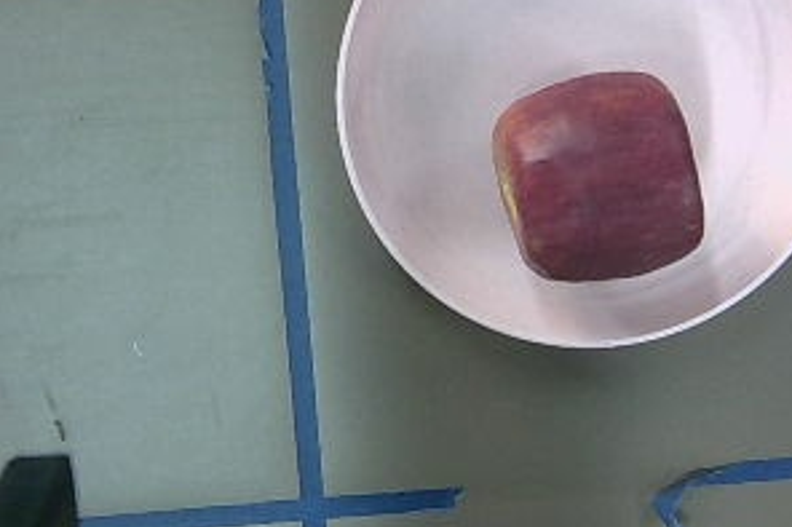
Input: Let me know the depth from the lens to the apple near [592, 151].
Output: 42.4 centimetres
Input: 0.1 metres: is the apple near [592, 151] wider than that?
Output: Nope
